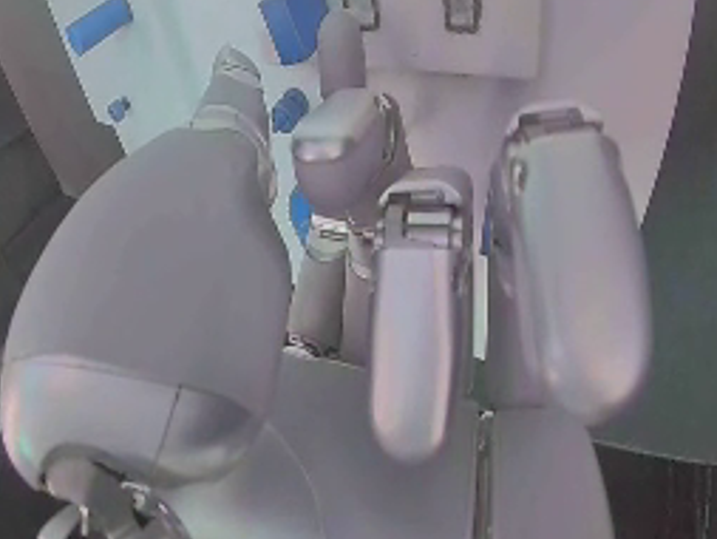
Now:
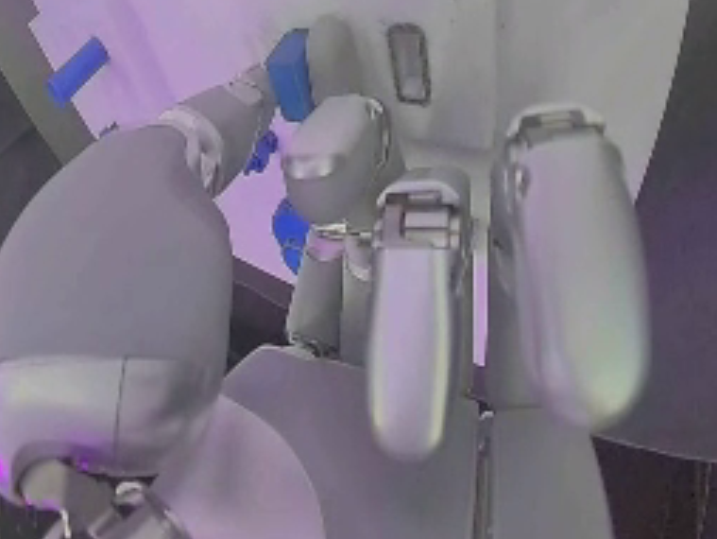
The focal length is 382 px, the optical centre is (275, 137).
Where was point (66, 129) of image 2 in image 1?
[63, 124]
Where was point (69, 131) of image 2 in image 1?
[66, 127]
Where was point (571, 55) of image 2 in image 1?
out of view
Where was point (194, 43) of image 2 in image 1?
out of view
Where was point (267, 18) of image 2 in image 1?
out of view
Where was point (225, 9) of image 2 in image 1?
out of view
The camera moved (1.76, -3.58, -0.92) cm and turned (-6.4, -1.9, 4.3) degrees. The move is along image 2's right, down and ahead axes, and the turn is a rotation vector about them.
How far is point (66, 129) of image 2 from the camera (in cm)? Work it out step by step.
Match in image 1: (63, 124)
Lens distortion: too large to triangulate
Depth by eye ≈ 47.6 cm
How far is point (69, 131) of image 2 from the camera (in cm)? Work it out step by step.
Match in image 1: (66, 127)
Lens distortion: too large to triangulate
Depth by eye ≈ 47.2 cm
